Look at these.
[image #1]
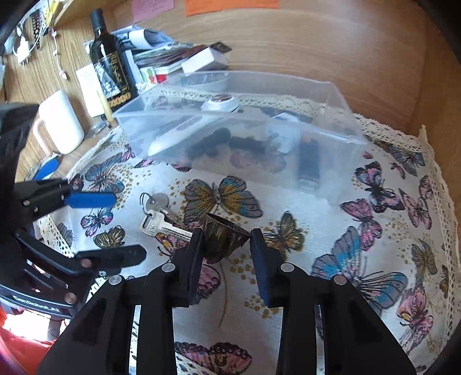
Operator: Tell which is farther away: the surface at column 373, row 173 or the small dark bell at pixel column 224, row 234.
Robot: the surface at column 373, row 173
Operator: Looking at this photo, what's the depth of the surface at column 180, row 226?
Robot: approximately 0.153 m
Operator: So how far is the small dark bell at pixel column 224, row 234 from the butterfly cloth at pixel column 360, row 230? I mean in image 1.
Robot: approximately 0.130 m
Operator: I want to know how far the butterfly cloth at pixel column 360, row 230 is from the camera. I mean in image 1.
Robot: approximately 0.131 m
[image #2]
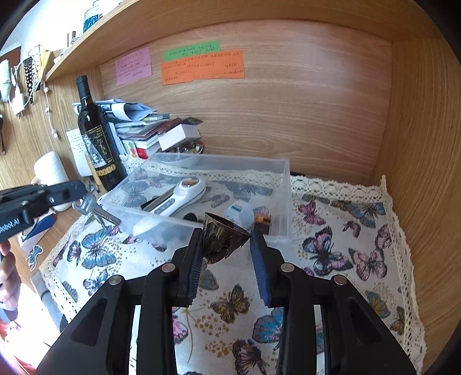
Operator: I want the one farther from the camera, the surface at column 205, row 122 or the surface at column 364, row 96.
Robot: the surface at column 205, row 122
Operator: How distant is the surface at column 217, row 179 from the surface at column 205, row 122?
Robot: approximately 0.148 m
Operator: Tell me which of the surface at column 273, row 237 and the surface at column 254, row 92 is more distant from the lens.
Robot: the surface at column 254, row 92
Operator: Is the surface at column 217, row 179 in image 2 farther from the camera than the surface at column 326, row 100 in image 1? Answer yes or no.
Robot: yes
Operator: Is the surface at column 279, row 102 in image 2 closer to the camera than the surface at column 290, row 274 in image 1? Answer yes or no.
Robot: no
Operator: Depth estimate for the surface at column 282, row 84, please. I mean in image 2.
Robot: approximately 0.295 m
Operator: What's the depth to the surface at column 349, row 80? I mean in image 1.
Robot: approximately 0.238 m
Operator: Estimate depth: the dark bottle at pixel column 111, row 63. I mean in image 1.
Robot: approximately 0.220 m
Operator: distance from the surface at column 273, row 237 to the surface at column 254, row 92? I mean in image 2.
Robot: approximately 0.298 m
